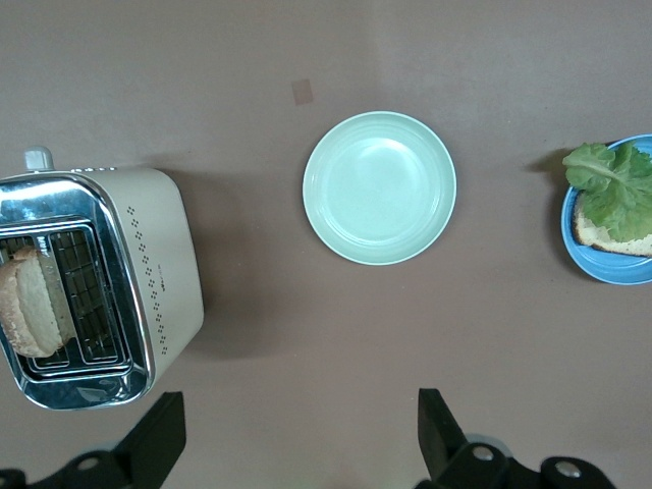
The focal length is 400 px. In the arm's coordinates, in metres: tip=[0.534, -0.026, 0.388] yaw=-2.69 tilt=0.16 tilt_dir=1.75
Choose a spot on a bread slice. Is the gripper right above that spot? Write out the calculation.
Bread slice: pixel (37, 325)
Going straight down, the gripper lands at: (333, 226)
Gap right in the image: about -0.270 m
Gap up in the image: about -0.052 m
Image right, in the arm's axes = (cos(yaw), sin(yaw)) = (cos(-2.69), sin(-2.69)) = (-0.900, -0.436)
Image up, in the arm's axes = (-sin(yaw), cos(yaw)) = (0.436, -0.900)
Move = gap right * image right + gap up * image up = -0.270 * (-0.900, -0.436) + (-0.052) * (0.436, -0.900) = (0.220, 0.165) m
Goal = tip + move = (0.534, -0.026) + (0.220, 0.165) = (0.754, 0.139) m
Distance to move = sqrt(0.220^2 + 0.165^2) = 0.275 m
Lined up (within 0.02 m)? 0.275 >= 0.02, so no
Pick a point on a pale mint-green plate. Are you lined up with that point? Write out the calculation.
Pale mint-green plate: pixel (379, 178)
Going straight down, the gripper lands at: (333, 226)
Gap right in the image: about 0.062 m
Gap up in the image: about 0.063 m
Image right, in the arm's axes = (cos(yaw), sin(yaw)) = (cos(-2.69), sin(-2.69)) = (-0.900, -0.436)
Image up, in the arm's axes = (-sin(yaw), cos(yaw)) = (0.436, -0.900)
Move = gap right * image right + gap up * image up = 0.062 * (-0.900, -0.436) + 0.063 * (0.436, -0.900) = (-0.028, -0.084) m
Goal = tip + move = (0.534, -0.026) + (-0.028, -0.084) = (0.506, -0.110) m
Distance to move = sqrt((-0.028)^2 + (-0.084)^2) = 0.089 m
Lined up (within 0.02 m)? 0.089 >= 0.02, so no
